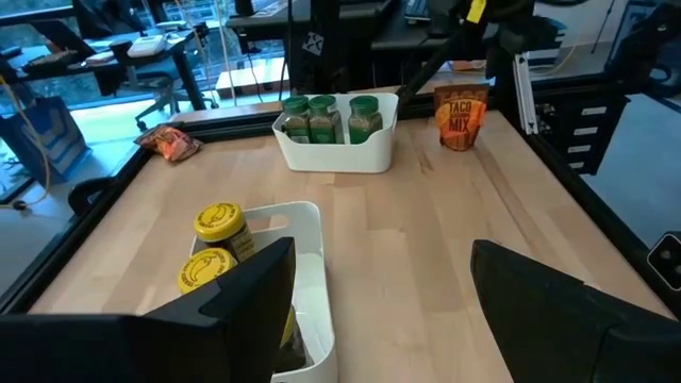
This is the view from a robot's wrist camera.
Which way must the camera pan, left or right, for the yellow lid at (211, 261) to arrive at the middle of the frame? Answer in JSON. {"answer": "left"}
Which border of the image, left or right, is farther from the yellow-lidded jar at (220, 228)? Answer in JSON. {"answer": "right"}
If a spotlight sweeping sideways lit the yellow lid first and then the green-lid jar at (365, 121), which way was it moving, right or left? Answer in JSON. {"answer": "right"}
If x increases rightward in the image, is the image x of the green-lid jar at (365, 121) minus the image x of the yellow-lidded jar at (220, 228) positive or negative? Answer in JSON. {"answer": "positive"}
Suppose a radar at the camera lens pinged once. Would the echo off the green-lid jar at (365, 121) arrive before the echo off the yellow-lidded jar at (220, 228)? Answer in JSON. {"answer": "no"}
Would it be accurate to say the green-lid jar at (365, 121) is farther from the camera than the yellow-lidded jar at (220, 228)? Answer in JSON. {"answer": "yes"}
